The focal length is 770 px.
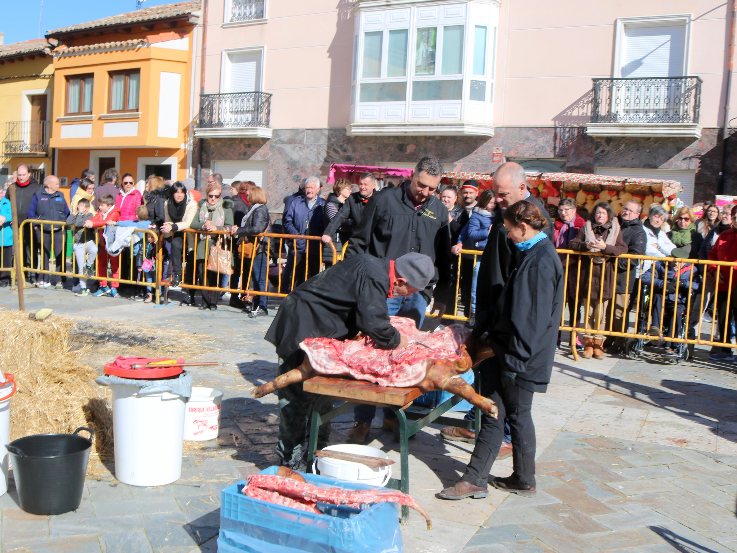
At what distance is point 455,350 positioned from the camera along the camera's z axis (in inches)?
192

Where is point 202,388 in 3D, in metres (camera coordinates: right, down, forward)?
(-1.15, 0.78, 5.28)

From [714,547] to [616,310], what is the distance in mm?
5221

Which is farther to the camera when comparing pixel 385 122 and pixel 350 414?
pixel 385 122

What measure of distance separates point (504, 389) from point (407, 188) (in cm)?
187

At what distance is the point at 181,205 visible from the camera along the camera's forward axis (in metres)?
11.4

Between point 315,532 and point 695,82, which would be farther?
point 695,82

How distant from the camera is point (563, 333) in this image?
1010 cm

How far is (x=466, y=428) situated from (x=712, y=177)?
48.1 ft

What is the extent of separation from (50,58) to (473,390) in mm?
29462

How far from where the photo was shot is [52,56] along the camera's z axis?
29121mm

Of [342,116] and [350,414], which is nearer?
[350,414]

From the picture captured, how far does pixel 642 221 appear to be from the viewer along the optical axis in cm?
975

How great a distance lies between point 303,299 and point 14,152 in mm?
30086

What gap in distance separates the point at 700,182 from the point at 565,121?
3.59 m

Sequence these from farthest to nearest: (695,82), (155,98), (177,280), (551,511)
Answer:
(155,98) > (695,82) > (177,280) > (551,511)

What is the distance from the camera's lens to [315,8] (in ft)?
76.1

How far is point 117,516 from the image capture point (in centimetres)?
403

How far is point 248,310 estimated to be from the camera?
35.6ft

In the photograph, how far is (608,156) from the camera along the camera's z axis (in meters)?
19.1

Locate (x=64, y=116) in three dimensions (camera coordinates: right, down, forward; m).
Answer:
(-11.40, -5.99, 28.22)

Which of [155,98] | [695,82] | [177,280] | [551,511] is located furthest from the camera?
[155,98]

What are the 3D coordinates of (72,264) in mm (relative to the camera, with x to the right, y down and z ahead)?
(-4901, -198, 12480)
